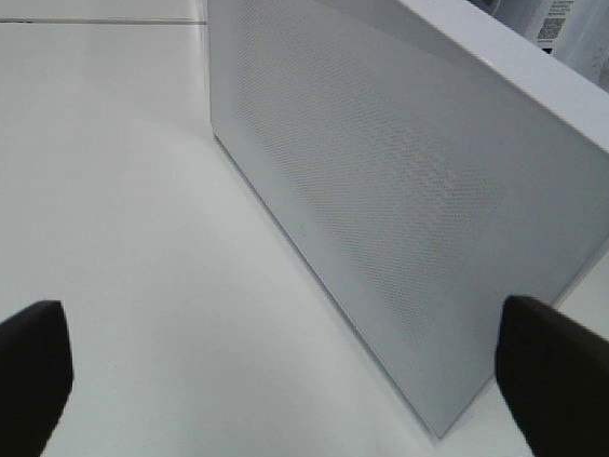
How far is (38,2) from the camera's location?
2.171 feet

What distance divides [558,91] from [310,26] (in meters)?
0.155

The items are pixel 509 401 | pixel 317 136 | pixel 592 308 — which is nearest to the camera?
pixel 509 401

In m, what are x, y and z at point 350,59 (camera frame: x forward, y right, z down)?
(0.288, 0.025, -0.092)

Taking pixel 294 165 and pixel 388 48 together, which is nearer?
pixel 388 48

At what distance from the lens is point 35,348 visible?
104 millimetres

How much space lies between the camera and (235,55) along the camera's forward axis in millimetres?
419

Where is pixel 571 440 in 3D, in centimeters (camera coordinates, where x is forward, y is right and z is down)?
(9.9, 4.7, 3.7)

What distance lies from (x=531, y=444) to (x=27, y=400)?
10.0 centimetres

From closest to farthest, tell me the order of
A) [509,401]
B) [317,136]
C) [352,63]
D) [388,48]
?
[509,401]
[388,48]
[352,63]
[317,136]

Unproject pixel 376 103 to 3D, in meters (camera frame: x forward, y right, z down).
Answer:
(0.283, 0.038, -0.067)

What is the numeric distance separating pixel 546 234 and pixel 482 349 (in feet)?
0.288

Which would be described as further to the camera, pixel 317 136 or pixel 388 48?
pixel 317 136

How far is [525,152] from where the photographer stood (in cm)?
21.4

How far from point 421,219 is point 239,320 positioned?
0.599ft

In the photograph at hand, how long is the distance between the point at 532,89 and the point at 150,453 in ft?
0.995

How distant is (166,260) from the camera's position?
0.437 metres

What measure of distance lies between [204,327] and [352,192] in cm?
15.8

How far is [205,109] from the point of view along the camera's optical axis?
561 millimetres

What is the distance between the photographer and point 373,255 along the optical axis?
0.345m

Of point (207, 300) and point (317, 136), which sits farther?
point (207, 300)

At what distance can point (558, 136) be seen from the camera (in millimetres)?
199

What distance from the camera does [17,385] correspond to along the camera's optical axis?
0.098 metres
